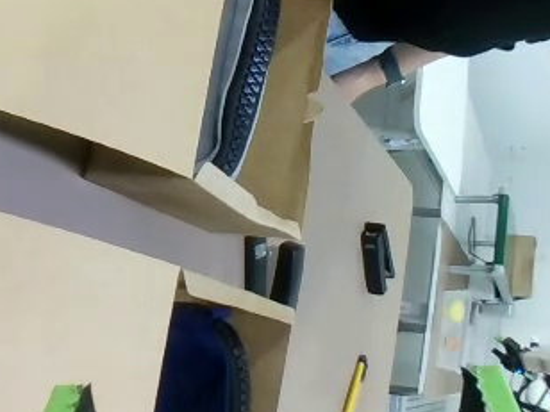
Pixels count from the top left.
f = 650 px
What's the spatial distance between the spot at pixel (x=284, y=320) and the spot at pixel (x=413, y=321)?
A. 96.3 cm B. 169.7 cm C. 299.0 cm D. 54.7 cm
B
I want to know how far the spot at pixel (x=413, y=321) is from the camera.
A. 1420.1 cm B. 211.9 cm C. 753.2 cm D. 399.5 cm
B
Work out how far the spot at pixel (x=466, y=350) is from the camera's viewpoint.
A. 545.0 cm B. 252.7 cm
B
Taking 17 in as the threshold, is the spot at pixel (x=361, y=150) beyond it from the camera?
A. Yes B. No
A
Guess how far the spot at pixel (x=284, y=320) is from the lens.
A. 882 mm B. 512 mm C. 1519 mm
B
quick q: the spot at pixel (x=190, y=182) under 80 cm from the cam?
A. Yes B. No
A
